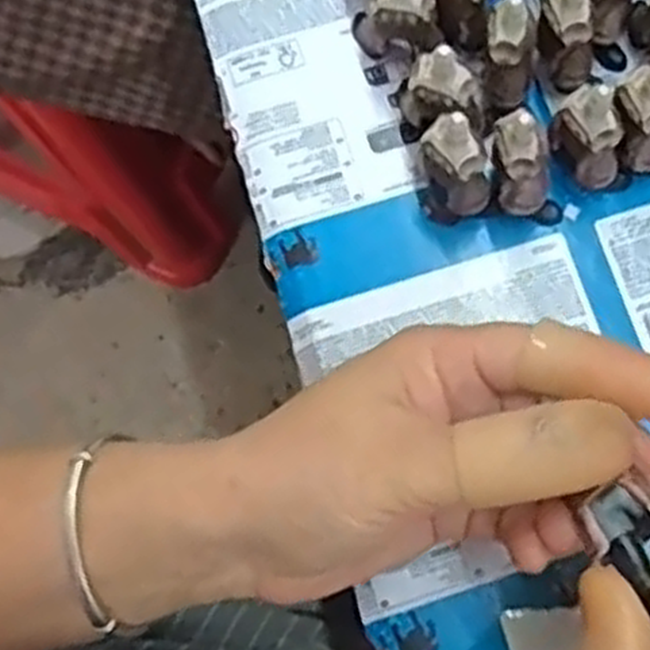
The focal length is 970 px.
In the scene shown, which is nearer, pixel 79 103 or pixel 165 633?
pixel 165 633

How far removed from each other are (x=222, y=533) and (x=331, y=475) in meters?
0.04

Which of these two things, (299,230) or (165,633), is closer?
(299,230)

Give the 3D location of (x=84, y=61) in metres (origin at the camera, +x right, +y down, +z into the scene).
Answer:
(-0.147, -0.163, 0.607)

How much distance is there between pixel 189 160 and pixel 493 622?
783 millimetres

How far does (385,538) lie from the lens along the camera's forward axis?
0.28 m

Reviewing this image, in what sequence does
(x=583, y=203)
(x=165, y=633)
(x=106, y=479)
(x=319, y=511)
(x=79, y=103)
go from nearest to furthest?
(x=319, y=511), (x=106, y=479), (x=583, y=203), (x=165, y=633), (x=79, y=103)

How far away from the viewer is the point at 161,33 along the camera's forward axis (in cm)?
59.0

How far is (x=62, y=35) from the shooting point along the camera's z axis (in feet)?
1.97

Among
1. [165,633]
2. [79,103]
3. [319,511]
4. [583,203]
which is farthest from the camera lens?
[79,103]

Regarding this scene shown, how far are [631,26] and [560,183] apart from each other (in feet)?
0.21

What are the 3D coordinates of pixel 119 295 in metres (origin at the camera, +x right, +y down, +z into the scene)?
(-0.229, -0.035, 1.125)

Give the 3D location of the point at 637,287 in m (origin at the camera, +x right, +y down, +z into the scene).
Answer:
(0.114, -0.014, 0.344)

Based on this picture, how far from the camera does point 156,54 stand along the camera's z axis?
23.85 inches

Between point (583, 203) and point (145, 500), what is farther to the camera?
point (583, 203)

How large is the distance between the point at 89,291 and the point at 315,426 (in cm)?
89.9

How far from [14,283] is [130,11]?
62.9 cm

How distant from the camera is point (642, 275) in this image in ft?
1.13

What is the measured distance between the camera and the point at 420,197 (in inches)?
14.26

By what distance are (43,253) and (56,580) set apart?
89.1cm

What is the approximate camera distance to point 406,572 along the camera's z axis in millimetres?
333

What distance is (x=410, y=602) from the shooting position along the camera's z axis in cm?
33.2

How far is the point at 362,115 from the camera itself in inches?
14.56
